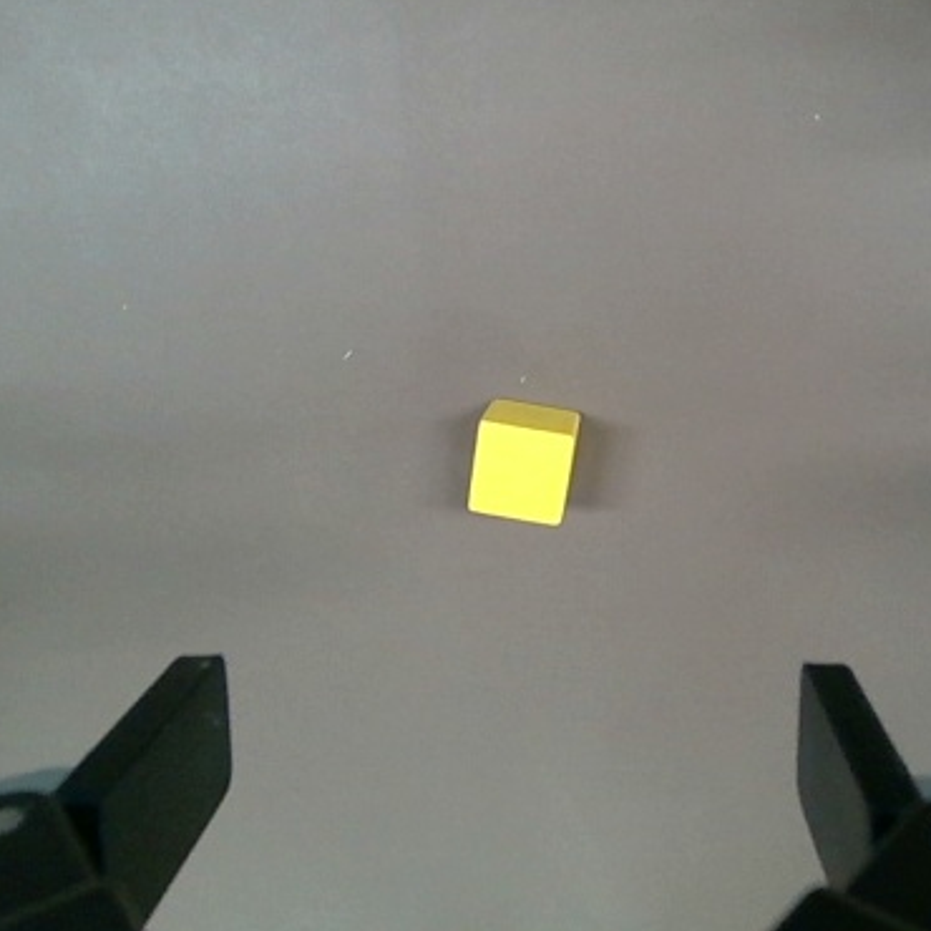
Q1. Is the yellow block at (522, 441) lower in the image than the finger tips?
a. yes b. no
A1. b

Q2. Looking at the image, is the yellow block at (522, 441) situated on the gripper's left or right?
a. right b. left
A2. b

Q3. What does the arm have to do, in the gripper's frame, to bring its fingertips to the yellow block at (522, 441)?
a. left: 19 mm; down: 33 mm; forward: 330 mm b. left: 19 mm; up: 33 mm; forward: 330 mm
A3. a

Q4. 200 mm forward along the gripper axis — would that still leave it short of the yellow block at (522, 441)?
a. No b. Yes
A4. b

